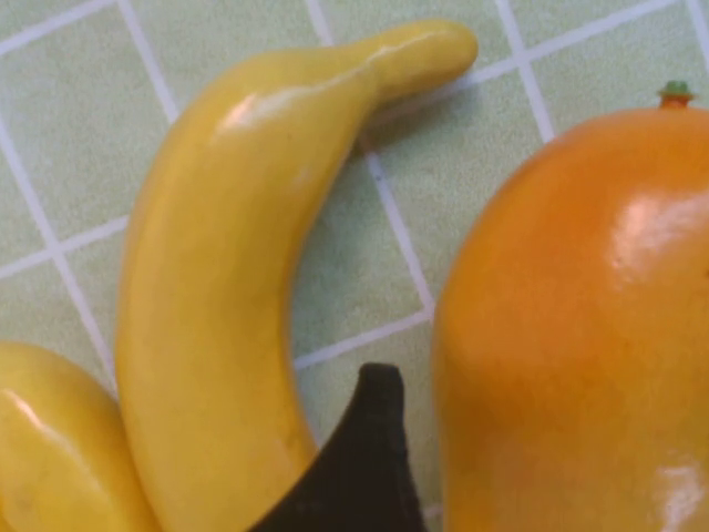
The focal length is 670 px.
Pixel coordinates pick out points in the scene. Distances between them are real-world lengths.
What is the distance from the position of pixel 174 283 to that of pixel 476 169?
7.6cm

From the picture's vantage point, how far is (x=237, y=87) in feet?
0.43

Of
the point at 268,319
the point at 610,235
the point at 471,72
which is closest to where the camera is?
the point at 610,235

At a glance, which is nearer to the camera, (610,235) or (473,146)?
(610,235)

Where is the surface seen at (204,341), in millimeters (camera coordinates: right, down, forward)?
(-28, 12, 130)

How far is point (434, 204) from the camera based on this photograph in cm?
16.1

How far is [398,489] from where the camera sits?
77 mm

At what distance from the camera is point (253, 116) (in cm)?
12.9

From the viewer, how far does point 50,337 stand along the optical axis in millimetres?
171

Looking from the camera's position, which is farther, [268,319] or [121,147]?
[121,147]

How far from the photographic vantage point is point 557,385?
0.11m

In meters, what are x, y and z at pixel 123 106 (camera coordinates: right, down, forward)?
(-0.054, -0.042, 0.161)

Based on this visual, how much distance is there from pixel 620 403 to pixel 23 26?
0.503ft

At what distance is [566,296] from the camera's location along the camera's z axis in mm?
115

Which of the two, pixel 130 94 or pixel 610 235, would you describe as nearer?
pixel 610 235

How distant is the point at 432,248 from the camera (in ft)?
0.54

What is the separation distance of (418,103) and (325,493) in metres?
0.11

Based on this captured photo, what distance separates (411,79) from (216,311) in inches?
2.48

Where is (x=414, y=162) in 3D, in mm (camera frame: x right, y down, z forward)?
(15, -28, 160)

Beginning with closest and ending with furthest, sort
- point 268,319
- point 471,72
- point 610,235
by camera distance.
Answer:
point 610,235 < point 268,319 < point 471,72

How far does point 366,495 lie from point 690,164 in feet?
0.26

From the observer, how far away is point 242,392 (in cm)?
13.3

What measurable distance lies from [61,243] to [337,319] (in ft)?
0.23
